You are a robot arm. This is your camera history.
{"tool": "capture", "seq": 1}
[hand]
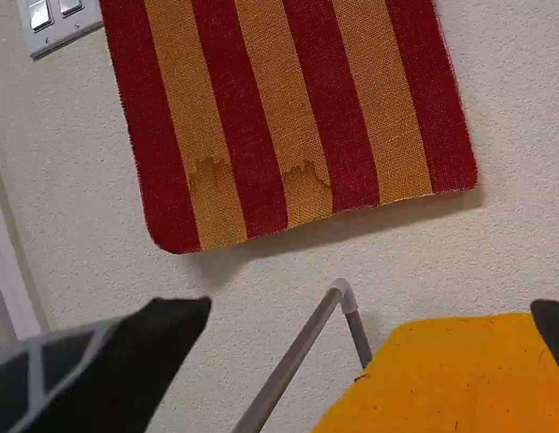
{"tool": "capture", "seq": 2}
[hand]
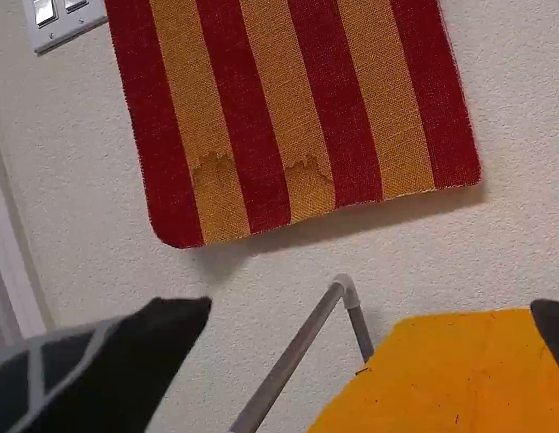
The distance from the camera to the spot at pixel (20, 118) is 64.8 cm.
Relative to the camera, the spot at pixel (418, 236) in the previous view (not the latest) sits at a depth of 49.8 cm.
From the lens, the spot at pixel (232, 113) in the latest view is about 53.8 cm away.
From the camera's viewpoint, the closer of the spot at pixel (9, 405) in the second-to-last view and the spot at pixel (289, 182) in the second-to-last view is the spot at pixel (9, 405) in the second-to-last view.
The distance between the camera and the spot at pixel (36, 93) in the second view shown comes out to 63.3 cm.
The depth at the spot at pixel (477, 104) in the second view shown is 45.6 cm.
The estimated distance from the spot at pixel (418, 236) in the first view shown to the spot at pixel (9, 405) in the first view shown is 45.8 cm.
